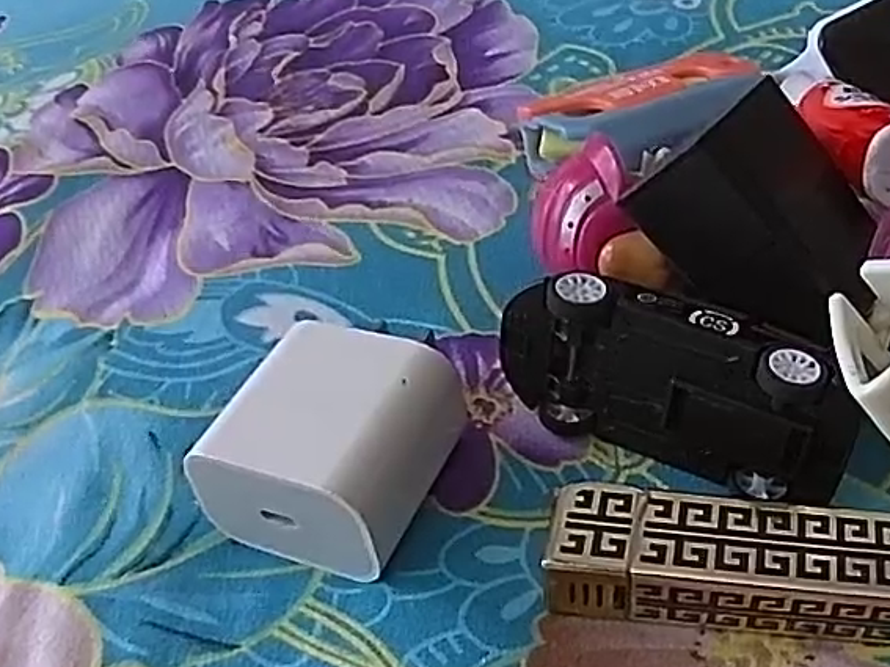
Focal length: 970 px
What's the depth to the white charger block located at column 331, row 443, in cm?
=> 17.2 cm
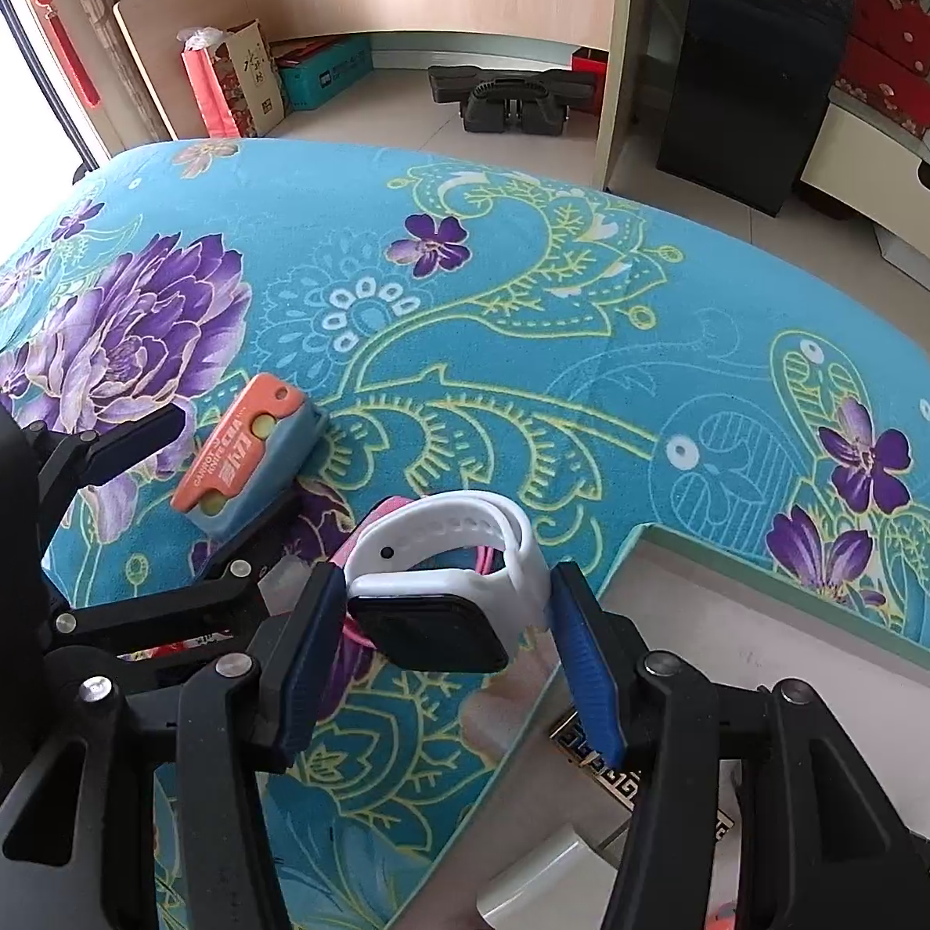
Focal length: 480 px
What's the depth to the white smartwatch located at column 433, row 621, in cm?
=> 10.1 cm
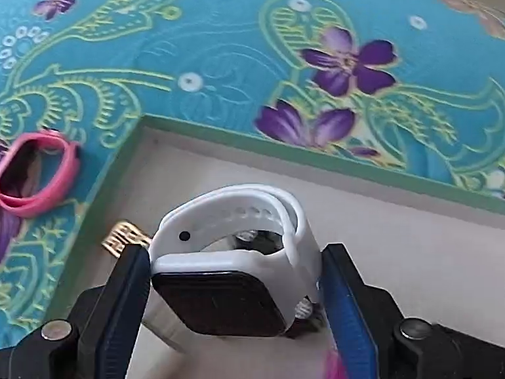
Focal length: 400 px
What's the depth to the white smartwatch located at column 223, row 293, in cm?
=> 10.2 cm
